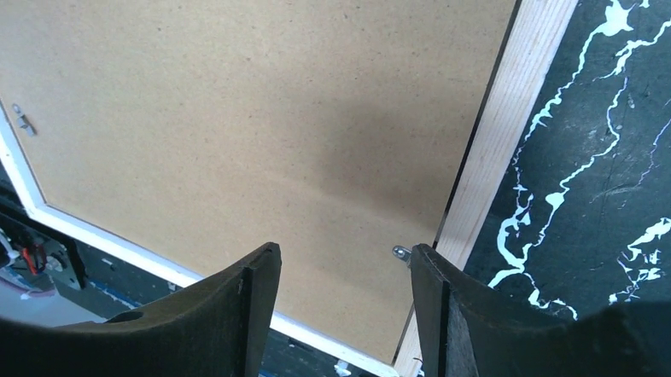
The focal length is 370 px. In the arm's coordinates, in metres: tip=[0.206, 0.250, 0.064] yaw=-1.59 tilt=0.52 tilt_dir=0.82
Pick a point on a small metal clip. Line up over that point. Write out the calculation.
Small metal clip: pixel (23, 123)
Spot straight below the gripper: (377, 206)
Offset right in the image ≈ -0.258 m
Offset up in the image ≈ 0.013 m
Image right, in the arm's axes = (cos(yaw), sin(yaw)) = (cos(-1.59), sin(-1.59)) = (-0.019, -1.000)
Image up, in the arm's axes = (-sin(yaw), cos(yaw)) = (1.000, -0.019)
Move = offset right * image right + offset up * image up = -0.258 * (-0.019, -1.000) + 0.013 * (1.000, -0.019) = (0.018, 0.258) m
Goal = tip + move = (0.206, 0.250) + (0.018, 0.258) = (0.224, 0.508) m
Length of the move = sqrt(0.018^2 + 0.258^2) = 0.259 m
Lined up before the move (within 0.02 m)? 0.259 >= 0.02, so no
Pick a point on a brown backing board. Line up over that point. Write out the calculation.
Brown backing board: pixel (249, 123)
Spot straight below the gripper: (377, 206)
Offset right in the image ≈ -0.069 m
Offset up in the image ≈ 0.035 m
Image right, in the arm's axes = (cos(yaw), sin(yaw)) = (cos(-1.59), sin(-1.59)) = (-0.019, -1.000)
Image up, in the arm's axes = (-sin(yaw), cos(yaw)) = (1.000, -0.019)
Move = offset right * image right + offset up * image up = -0.069 * (-0.019, -1.000) + 0.035 * (1.000, -0.019) = (0.036, 0.068) m
Goal = tip + move = (0.206, 0.250) + (0.036, 0.068) = (0.242, 0.318) m
Length of the move = sqrt(0.036^2 + 0.068^2) = 0.077 m
Lined up before the move (within 0.02 m)? 0.077 >= 0.02, so no
